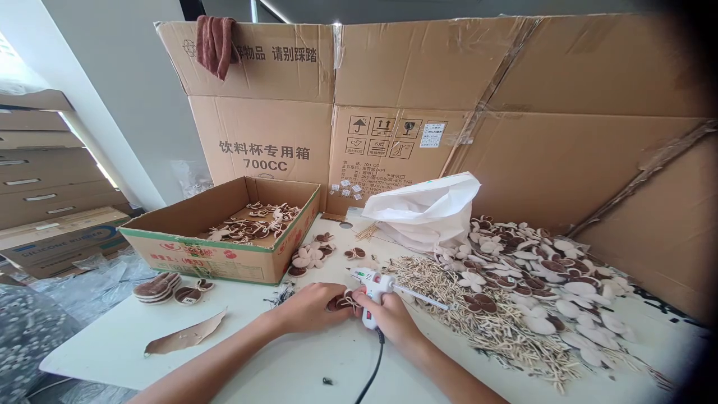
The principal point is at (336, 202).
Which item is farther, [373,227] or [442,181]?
[373,227]

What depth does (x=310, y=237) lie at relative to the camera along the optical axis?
1.902 feet

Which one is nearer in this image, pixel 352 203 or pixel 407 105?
pixel 407 105

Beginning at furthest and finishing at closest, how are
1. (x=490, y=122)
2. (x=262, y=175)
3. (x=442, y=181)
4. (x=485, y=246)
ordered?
(x=262, y=175) > (x=485, y=246) > (x=490, y=122) > (x=442, y=181)

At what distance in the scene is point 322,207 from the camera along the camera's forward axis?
2.441 ft

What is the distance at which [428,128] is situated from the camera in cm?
50.3

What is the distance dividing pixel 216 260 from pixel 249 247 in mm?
101

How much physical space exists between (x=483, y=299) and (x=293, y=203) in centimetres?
66.2

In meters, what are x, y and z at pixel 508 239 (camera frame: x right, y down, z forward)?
(0.548, 0.158, 0.567)

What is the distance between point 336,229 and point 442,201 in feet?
1.199

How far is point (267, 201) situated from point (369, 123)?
532mm

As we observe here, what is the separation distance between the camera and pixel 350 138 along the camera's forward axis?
567mm

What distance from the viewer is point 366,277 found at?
36.6cm

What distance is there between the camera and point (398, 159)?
57.7 centimetres

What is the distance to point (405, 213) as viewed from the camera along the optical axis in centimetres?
48.1

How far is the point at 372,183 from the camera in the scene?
0.637 meters

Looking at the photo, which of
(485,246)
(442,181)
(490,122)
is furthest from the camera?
(485,246)

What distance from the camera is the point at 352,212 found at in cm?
77.1

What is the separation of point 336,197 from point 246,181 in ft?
1.157

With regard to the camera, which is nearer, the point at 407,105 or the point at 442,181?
the point at 442,181

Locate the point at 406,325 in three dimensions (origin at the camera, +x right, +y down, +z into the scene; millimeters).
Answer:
(114, 268, 291)

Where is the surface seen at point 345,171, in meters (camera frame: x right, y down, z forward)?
(0.029, -0.146, 0.634)

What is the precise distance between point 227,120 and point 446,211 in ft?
2.388
